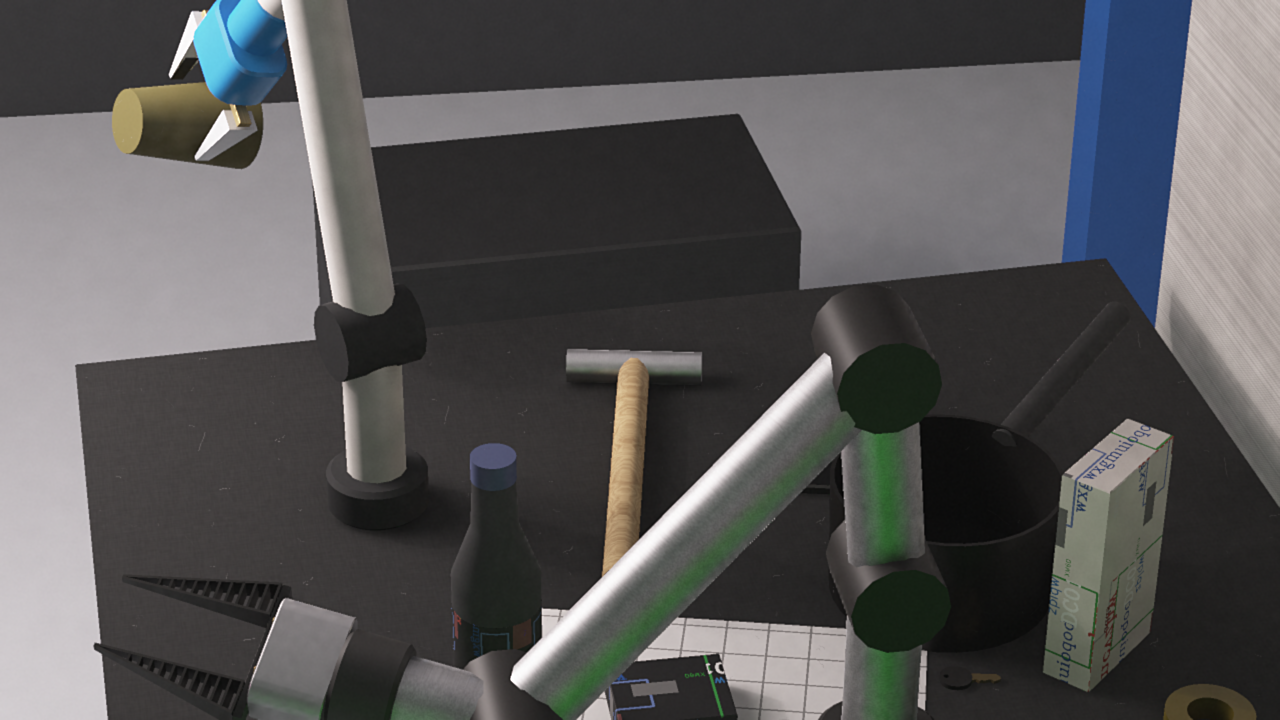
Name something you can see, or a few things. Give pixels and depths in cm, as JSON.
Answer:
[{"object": "hammer", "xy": [629, 426], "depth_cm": 231.1}, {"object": "bottle", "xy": [494, 566], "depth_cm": 192.0}]

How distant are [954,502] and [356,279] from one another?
483 millimetres

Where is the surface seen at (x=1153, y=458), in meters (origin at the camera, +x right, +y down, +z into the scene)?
(0.353, 0.068, 2.022)

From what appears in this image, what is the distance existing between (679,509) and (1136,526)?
40.4 centimetres

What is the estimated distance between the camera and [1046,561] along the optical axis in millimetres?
2106

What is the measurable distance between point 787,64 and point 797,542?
2344 mm

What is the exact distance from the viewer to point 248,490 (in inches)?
89.66

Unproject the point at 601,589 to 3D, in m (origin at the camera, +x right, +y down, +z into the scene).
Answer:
(-0.023, 0.139, 1.787)

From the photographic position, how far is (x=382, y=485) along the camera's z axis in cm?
222.2

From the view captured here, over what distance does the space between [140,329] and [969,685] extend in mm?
2005

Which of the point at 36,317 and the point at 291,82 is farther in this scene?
the point at 291,82

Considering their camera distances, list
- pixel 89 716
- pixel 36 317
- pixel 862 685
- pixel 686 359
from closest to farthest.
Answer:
pixel 862 685 < pixel 686 359 < pixel 89 716 < pixel 36 317

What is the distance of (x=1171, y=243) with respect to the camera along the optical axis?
259.7cm

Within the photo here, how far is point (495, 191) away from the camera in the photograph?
337.8 centimetres

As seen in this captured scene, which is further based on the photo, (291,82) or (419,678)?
(291,82)

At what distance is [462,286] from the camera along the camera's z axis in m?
3.26

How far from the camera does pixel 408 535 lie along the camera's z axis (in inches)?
87.68

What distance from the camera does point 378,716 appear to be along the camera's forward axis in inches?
69.72
